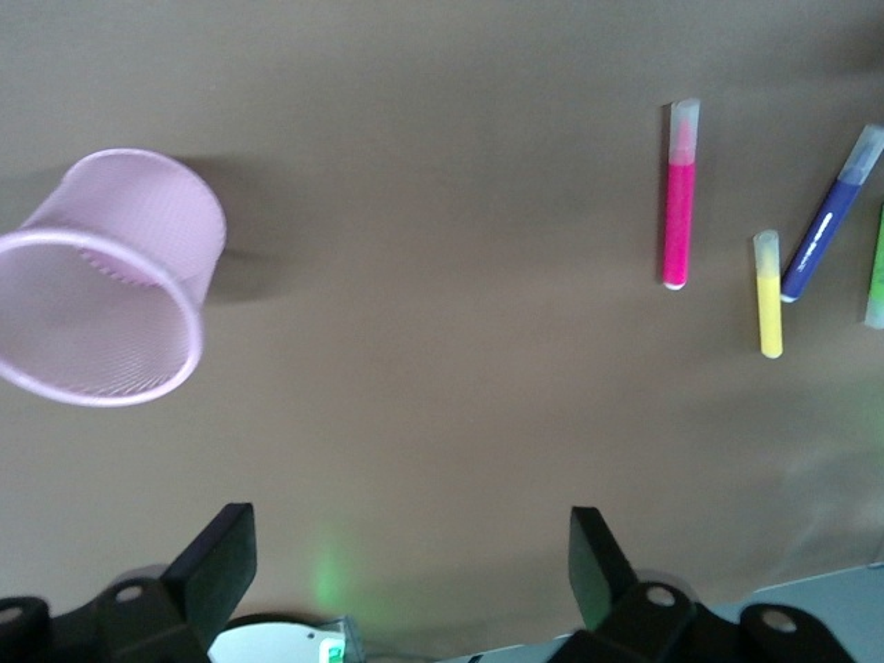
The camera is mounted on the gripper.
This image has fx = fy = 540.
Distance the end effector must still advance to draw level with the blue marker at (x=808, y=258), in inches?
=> About 9.1 inches.
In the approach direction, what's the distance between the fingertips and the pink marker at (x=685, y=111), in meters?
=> About 0.159 meters.
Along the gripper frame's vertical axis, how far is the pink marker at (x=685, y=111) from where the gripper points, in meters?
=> Up: 0.179 meters.
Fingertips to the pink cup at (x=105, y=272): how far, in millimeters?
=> About 247 millimeters.
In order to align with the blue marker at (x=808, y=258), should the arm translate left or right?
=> Right.
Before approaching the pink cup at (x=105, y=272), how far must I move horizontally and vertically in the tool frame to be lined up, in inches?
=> Left: 7.2 inches, then up: 3.4 inches.
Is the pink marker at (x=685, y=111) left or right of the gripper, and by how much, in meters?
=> Right: 0.148 meters.
